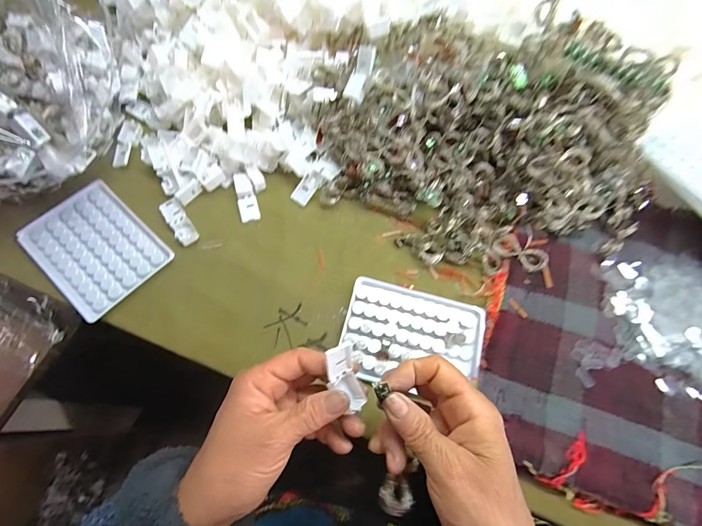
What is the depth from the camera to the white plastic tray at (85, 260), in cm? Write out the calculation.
Edge pixels: (58, 204), (133, 291)
True size across the view ≈ 11.4 cm
Size in pixels = √((133 - 58)² + (291 - 204)²) = 115 px
Focal length ≈ 370 px
Depth = focal length · true size / size in pixels = 370 · 11.4 / 115 = 36.7 cm
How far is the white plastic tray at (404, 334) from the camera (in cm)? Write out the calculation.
Edge pixels: (341, 331), (485, 331)
True size across the view ≈ 13.5 cm
Size in pixels = 485 - 341 = 144 px
Depth = focal length · true size / size in pixels = 370 · 13.5 / 144 = 34.7 cm
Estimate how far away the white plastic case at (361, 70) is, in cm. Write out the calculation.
Edge pixels: (370, 45), (351, 99)
True size across the view ≈ 5.9 cm
Size in pixels = √((370 - 351)² + (99 - 45)²) = 57 px
Depth = focal length · true size / size in pixels = 370 · 5.9 / 57 = 38.3 cm
